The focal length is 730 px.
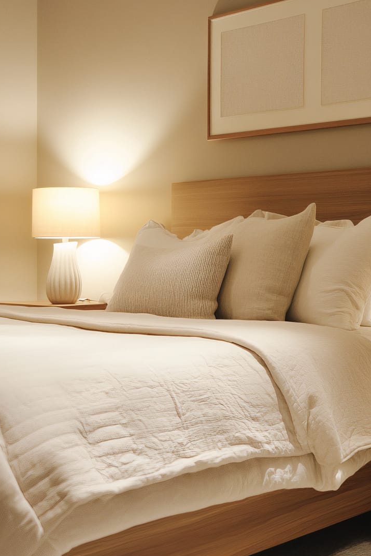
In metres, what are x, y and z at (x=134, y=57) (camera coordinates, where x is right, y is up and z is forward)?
(-0.28, 1.22, 4.11)

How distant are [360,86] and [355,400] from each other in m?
1.57

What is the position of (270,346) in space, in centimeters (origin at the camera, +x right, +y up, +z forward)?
(22, -18, 189)

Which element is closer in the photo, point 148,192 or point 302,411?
point 302,411

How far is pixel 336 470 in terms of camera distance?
1847 mm

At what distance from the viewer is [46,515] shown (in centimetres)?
128

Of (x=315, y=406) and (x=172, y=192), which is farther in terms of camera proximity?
(x=172, y=192)

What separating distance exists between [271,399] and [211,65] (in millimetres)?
2303

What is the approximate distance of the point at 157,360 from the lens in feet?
5.49

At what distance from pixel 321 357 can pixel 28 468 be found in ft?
3.14

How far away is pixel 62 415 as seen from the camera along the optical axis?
4.62ft

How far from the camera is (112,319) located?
7.99 feet

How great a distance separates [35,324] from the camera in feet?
7.89

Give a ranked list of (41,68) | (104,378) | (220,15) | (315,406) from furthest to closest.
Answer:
(41,68)
(220,15)
(315,406)
(104,378)

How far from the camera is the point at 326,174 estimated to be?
10.3 ft

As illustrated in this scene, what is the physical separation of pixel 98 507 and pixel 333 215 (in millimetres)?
1996

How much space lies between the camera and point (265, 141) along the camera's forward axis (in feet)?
11.3

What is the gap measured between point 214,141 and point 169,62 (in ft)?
1.83

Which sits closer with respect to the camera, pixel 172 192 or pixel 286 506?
pixel 286 506

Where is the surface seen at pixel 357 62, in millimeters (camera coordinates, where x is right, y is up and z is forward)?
(716, 899, 3083)

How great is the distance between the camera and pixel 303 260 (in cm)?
260

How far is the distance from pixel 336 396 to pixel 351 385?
93mm

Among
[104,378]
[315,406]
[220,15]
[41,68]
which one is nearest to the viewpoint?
[104,378]
